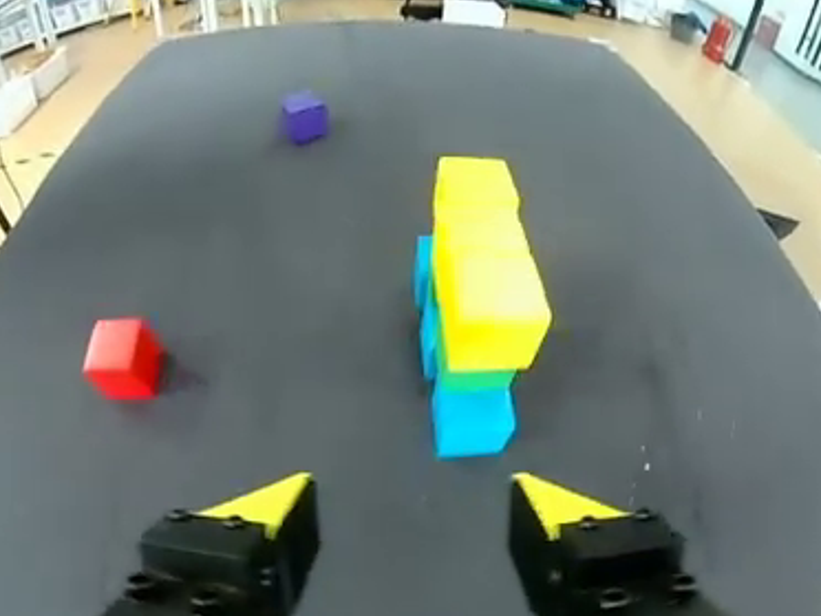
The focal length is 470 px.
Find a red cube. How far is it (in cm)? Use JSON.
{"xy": [122, 352], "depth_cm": 18.7}
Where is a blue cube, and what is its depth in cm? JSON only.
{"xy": [475, 422], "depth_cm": 18.9}
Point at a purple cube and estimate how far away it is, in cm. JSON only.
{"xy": [305, 109], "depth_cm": 33.2}
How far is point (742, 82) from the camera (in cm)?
304.0
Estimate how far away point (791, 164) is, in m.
2.183
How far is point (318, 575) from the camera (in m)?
0.167
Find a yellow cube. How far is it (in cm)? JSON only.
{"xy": [495, 316], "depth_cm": 14.7}
